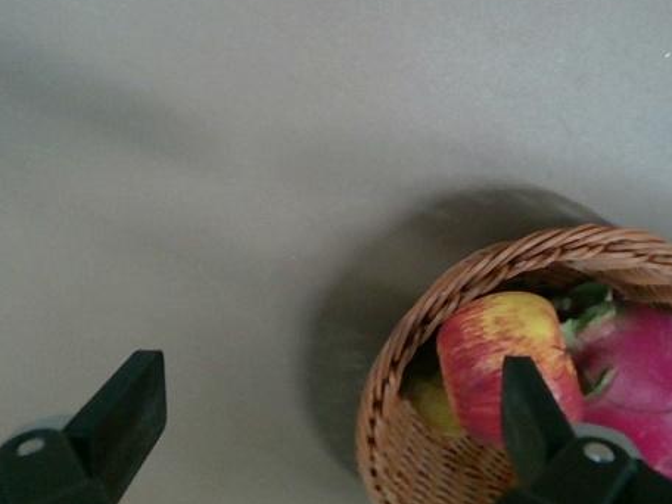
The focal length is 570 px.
1. Right or left: which way to slide the gripper toward the apple at x=501, y=324?
It's right for the apple at x=501, y=324.
2. Determine if the end effector, advanced 44mm along its pointing direction, would still be short of the apple at x=501, y=324. Write 1 for yes and 0 for no.
1
